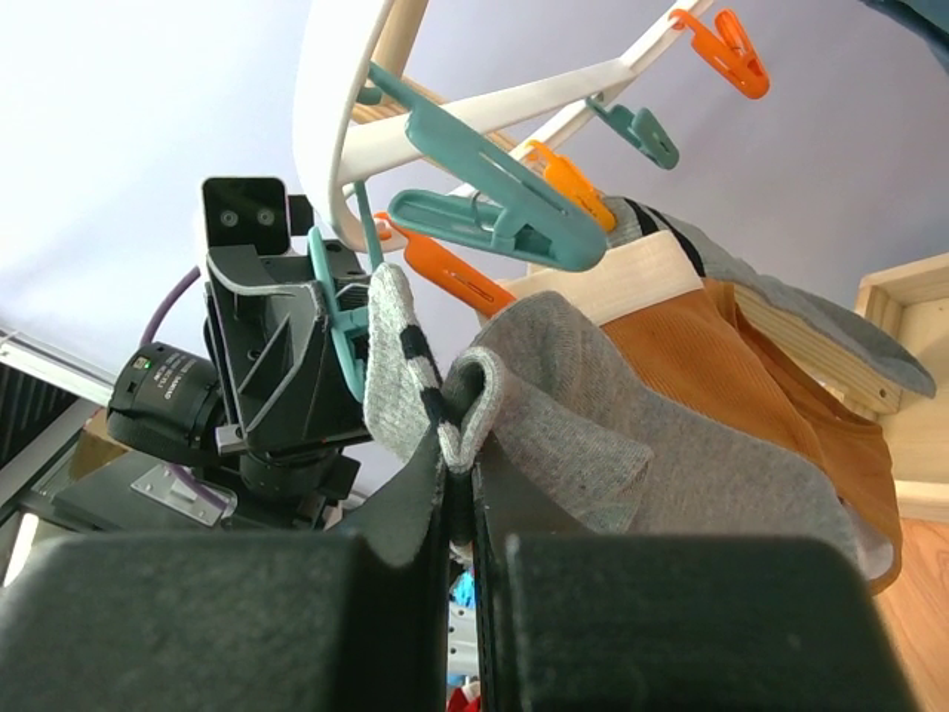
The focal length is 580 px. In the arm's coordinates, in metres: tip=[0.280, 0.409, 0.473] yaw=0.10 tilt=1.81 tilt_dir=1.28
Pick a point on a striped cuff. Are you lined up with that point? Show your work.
Striped cuff: at (398, 358)
Going straight down, the gripper lands at: (463, 431)
Error right in the picture ~ 0.011 m (measured parallel to the ground, though from here the point appears left of the landing spot)
Error up in the picture ~ -0.006 m (measured parallel to the ground, though from here the point appears above the landing spot)
Picture right, in the arm's axes = (cos(yaw), sin(yaw)) = (cos(0.10), sin(0.10)) = (0.995, 0.100)
Picture up, in the arm's axes = (-sin(yaw), cos(yaw)) = (-0.100, 0.995)
Move = error right * picture right + error up * picture up = 0.011 * (0.995, 0.100) + (-0.006) * (-0.100, 0.995) = (0.012, -0.005) m
Goal = tip + move = (0.280, 0.409) + (0.012, -0.005) = (0.292, 0.404) m
Distance to move = sqrt(0.012**2 + (-0.005)**2) = 0.013 m
Lined up (within 0.02 m)? 0.013 < 0.02, so yes
